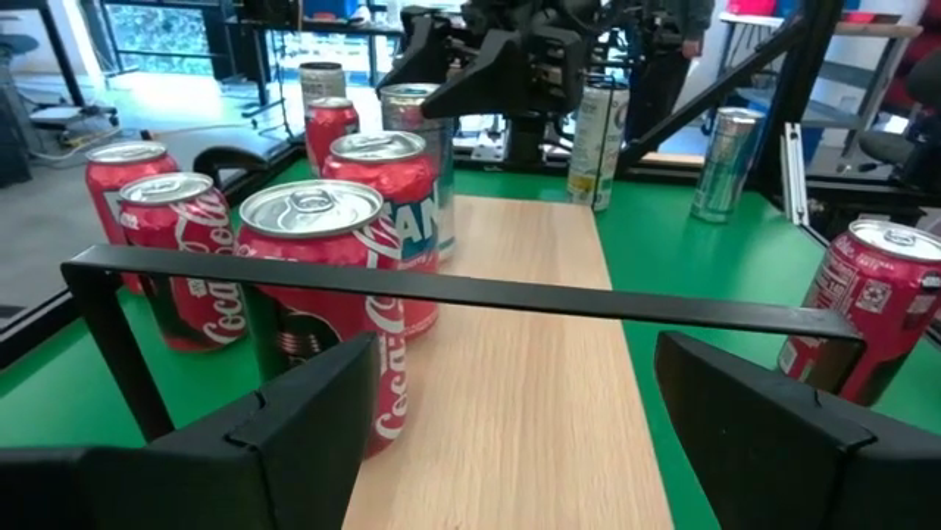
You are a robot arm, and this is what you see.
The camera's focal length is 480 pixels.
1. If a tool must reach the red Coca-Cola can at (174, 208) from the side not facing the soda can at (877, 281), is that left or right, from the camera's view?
left
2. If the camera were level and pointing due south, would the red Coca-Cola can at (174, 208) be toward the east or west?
east
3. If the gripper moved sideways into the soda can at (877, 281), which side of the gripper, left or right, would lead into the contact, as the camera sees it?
right
